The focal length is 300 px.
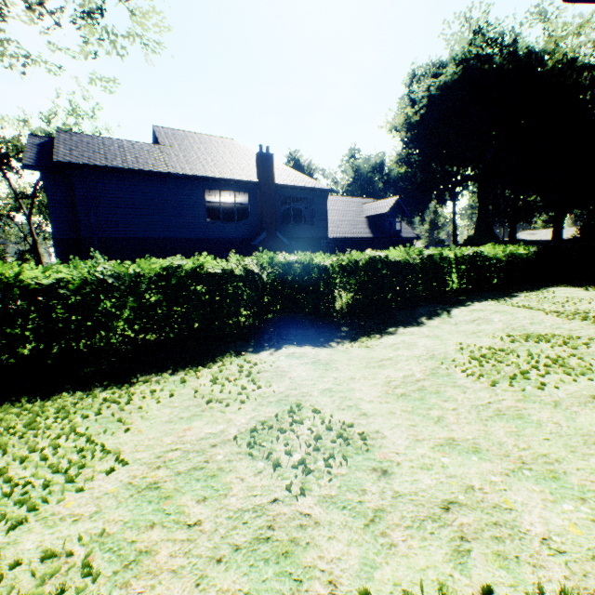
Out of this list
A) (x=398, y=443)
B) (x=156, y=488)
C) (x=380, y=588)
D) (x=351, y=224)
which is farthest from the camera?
(x=351, y=224)

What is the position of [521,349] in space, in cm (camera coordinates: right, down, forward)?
(545, 126, 725)

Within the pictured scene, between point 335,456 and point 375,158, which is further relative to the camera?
point 375,158

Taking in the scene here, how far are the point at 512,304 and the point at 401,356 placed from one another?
8523 millimetres

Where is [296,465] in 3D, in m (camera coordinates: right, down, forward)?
(-0.02, 1.84, 3.27)

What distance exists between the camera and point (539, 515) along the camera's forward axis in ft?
8.52

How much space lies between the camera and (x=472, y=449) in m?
3.60

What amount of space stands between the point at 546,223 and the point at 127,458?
10403cm

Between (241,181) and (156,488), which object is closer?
(156,488)

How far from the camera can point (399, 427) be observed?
3.99 meters

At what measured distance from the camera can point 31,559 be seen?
2.39 metres

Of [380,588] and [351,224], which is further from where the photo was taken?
[351,224]

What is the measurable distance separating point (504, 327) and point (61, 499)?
1089 cm

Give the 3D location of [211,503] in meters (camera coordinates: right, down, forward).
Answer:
(-0.83, 1.99, 2.87)

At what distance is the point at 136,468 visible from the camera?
3.43m

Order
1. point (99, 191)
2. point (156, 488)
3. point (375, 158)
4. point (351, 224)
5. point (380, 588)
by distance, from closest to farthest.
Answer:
1. point (380, 588)
2. point (156, 488)
3. point (99, 191)
4. point (351, 224)
5. point (375, 158)

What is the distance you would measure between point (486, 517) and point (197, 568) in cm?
244

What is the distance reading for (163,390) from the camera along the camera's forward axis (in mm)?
5336

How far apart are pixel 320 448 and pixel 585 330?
9.18m

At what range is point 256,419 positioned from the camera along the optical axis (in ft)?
14.1

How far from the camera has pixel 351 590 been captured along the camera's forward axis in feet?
6.77

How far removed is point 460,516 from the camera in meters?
2.61

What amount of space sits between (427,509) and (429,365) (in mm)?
4208
